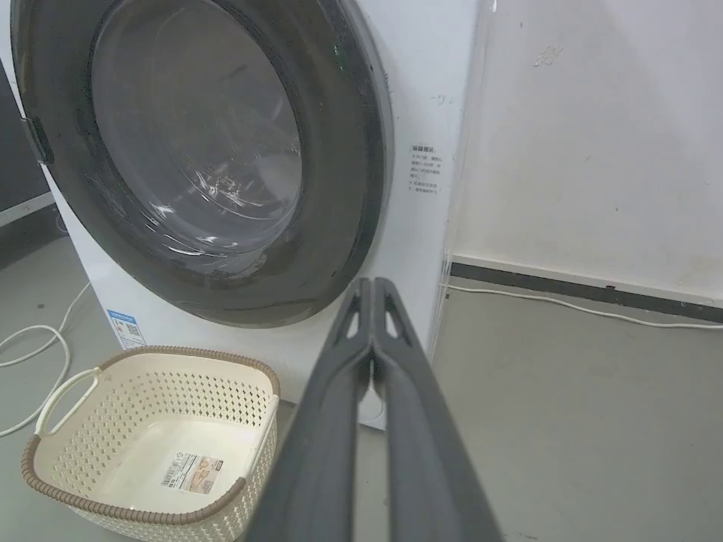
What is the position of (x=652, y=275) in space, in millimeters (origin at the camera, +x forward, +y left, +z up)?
(858, -695, -12)

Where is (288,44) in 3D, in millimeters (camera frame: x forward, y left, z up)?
(313, 63, 196)

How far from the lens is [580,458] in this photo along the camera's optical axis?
599 mm

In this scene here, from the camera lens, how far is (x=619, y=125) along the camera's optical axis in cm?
72.4

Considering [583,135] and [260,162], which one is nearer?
[260,162]

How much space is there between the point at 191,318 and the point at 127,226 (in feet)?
0.590

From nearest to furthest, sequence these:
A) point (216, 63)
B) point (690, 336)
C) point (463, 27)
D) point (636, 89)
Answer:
point (463, 27) < point (216, 63) < point (636, 89) < point (690, 336)

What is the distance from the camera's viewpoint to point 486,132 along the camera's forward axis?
2.646 feet

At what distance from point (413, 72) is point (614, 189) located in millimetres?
690

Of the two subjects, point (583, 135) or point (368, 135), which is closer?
point (368, 135)

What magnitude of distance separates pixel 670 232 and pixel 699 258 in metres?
0.103

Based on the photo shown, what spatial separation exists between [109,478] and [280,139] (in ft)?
1.877

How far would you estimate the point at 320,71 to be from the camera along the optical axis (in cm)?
31.0

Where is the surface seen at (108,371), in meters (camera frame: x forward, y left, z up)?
(0.563, 0.393, -0.156)

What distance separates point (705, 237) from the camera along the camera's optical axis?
0.788 metres

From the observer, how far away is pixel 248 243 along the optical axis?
1.667ft

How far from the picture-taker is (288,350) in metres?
0.573

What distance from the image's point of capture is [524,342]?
821mm

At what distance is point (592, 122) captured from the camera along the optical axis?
736 millimetres

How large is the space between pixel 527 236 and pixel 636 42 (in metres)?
0.434

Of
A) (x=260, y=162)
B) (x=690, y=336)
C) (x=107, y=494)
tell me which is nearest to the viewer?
(x=260, y=162)

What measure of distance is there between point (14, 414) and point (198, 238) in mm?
529

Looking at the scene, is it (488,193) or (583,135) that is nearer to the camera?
(583,135)
